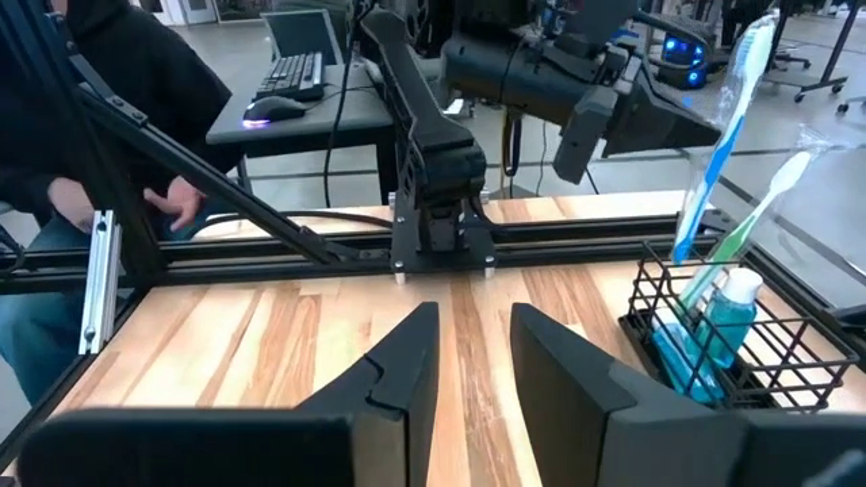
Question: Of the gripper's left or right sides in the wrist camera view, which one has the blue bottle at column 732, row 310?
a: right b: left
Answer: a

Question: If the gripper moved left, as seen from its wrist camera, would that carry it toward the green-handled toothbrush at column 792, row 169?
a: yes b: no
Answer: b

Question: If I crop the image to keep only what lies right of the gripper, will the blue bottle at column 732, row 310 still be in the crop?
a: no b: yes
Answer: b

